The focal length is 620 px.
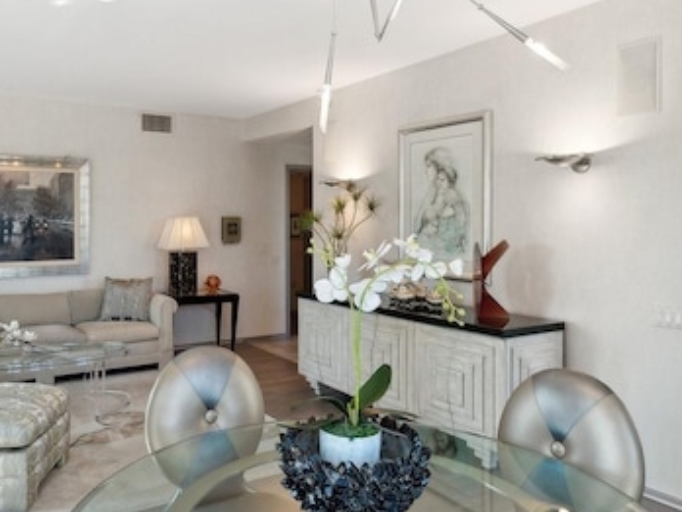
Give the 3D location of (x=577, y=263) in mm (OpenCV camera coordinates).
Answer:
(1425, 41, 3928)

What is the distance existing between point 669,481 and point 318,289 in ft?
9.05

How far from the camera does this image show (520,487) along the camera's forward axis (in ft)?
6.85

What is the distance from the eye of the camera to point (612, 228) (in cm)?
372

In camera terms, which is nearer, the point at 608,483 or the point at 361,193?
the point at 608,483

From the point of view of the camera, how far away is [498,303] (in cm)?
428

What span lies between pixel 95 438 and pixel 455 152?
10.9ft

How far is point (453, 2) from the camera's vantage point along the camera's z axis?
3636mm

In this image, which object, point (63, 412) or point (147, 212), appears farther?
point (147, 212)

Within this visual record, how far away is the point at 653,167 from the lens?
138 inches

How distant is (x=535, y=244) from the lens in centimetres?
417

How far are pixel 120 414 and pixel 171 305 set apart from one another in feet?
5.31

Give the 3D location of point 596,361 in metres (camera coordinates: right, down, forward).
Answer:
(1.49, 0.62, 3.82)

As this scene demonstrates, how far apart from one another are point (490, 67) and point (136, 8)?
2425mm

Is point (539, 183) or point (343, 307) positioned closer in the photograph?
point (539, 183)

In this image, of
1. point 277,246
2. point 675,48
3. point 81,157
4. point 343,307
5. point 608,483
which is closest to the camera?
point 608,483

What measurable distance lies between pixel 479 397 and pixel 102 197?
15.0ft

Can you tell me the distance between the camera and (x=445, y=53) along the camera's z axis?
4.72 m

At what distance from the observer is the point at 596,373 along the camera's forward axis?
150 inches

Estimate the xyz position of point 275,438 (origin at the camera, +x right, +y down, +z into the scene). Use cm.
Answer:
(-27, 74, 253)

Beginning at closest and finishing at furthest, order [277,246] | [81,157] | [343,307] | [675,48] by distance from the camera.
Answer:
[675,48] → [343,307] → [81,157] → [277,246]

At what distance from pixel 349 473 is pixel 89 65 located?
4.42 metres

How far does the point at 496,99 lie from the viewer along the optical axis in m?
4.37
